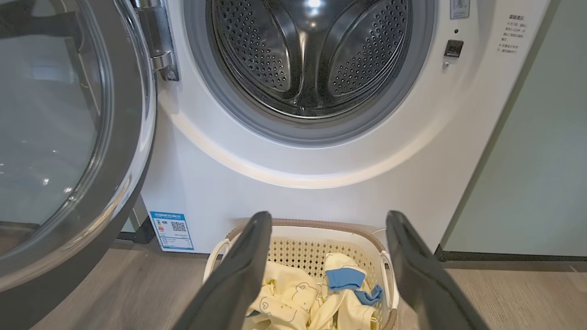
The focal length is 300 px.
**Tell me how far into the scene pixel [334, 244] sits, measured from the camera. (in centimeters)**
57.8 centimeters

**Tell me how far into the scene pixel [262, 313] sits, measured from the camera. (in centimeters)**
45.8 centimeters

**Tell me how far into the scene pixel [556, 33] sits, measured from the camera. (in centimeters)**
35.3 centimeters

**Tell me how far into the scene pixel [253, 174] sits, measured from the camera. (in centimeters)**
53.7 centimeters

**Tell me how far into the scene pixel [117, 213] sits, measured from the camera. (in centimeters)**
29.0 centimeters

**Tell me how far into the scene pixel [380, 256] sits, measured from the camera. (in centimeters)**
51.5 centimeters

